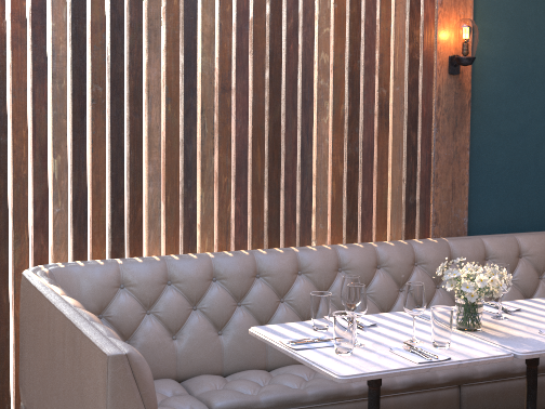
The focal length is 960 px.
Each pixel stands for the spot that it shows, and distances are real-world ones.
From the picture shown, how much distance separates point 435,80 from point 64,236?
2287 millimetres

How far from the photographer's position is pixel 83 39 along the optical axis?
460cm

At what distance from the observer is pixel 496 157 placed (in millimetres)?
5787

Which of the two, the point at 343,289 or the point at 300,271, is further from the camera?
the point at 300,271

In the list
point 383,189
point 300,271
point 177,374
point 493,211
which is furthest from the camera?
point 493,211

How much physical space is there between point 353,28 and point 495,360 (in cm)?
220

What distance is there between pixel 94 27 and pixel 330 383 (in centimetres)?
205

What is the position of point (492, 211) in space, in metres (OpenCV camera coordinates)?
(1.33, 0.04, 5.82)

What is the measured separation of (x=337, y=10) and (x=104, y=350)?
9.02 ft

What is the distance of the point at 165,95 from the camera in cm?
481

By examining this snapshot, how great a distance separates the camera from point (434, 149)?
5.53 m

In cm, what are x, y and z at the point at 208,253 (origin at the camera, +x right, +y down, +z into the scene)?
(-33, 25, 488)

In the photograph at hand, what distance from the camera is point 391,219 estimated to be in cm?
547

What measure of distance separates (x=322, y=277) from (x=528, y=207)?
5.33 feet

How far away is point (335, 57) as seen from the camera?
520cm

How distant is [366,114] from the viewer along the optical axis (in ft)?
17.5

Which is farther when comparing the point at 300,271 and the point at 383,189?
the point at 383,189

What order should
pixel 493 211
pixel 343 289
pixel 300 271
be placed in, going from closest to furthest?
pixel 343 289
pixel 300 271
pixel 493 211

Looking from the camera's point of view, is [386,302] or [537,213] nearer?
[386,302]

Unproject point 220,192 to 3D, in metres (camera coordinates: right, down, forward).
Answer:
(-0.27, -0.07, 5.00)

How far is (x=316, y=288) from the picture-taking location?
16.5 feet

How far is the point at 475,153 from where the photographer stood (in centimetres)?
571

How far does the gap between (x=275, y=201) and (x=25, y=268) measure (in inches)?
53.6
